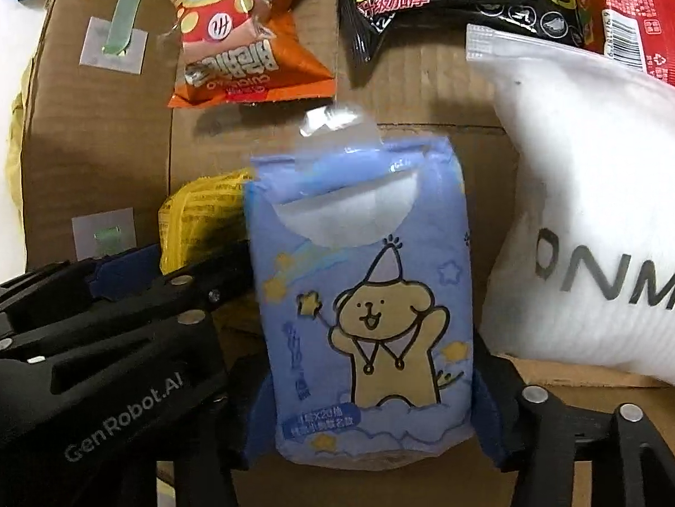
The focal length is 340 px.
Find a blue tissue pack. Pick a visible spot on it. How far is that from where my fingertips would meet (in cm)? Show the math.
Where the fingertips would meet: pixel (376, 332), depth: about 12.9 cm
Blue tissue pack: pixel (358, 235), depth: about 8.3 cm
Ahead = object depth - fingertip depth = 8.3 - 12.9 = -4.6 cm
Right of the fingertips: about -0.5 cm
Down from the fingertips: about -3.7 cm
Straight-line distance = sqrt(ahead^2 + right^2 + down^2) = sqrt((-4.6)^2 + (-0.5)^2 + (-3.7)^2) = 5.9 cm
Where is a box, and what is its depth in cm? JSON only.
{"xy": [103, 145], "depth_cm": 13.7}
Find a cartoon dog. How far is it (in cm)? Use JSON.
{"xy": [389, 326], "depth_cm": 8.4}
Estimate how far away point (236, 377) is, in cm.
8.4
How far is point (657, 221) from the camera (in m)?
0.06
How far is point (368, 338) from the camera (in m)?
0.08
